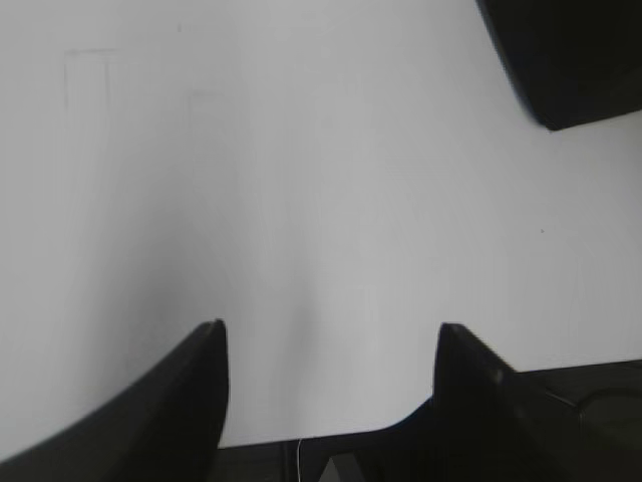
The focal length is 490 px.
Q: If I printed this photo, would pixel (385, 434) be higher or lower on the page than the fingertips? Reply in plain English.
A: In the photo, pixel (385, 434) appears lower than the fingertips.
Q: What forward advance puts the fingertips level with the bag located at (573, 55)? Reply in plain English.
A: Looking down the gripper's axis, the fingertips are behind the bag located at (573, 55) by 7.4 in.
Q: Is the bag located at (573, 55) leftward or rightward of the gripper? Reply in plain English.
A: With the gripper as reference, the bag located at (573, 55) sits to the right.
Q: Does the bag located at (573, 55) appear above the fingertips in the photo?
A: Yes.
